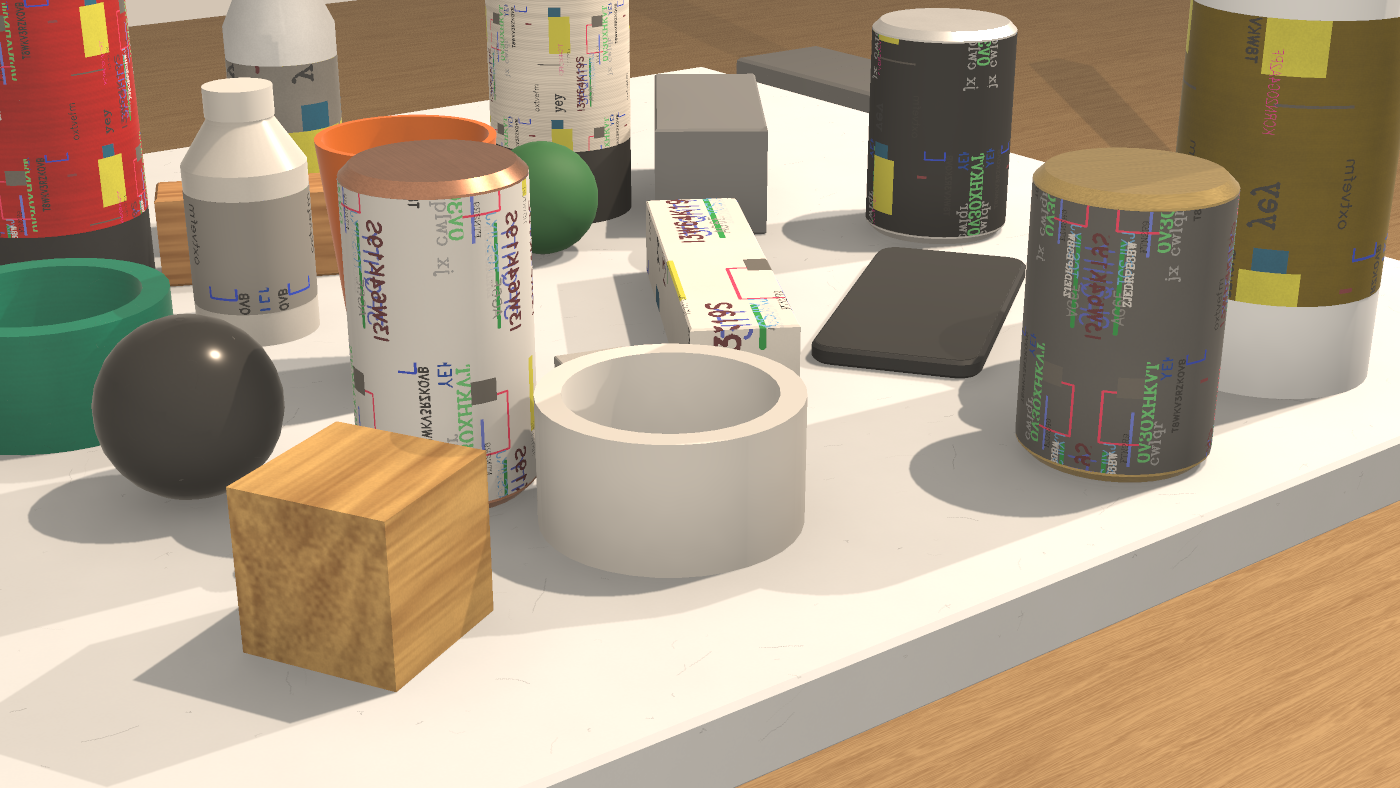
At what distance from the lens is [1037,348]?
68.8 cm

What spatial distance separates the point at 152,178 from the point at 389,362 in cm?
50.4

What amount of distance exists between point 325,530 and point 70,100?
1.219ft

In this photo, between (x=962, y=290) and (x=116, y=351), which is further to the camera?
(x=962, y=290)

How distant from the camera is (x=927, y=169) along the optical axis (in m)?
0.946

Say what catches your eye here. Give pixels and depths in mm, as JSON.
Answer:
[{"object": "bottle", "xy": [250, 216], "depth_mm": 799}, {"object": "ball", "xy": [187, 406], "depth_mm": 635}]

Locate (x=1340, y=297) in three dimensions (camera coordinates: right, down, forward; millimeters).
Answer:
(259, -39, 751)

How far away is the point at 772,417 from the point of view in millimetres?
621

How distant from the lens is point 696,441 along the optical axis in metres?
0.602

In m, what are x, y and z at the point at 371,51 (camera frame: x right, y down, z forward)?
(-0.847, -0.883, 4.793)

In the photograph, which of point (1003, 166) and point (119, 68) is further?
point (1003, 166)

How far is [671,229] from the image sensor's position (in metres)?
0.861

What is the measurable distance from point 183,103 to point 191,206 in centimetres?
361.6

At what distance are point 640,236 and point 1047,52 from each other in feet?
13.126

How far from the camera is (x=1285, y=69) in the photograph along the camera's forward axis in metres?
0.717

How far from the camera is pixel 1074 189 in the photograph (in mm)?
658

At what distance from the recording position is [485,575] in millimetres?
587
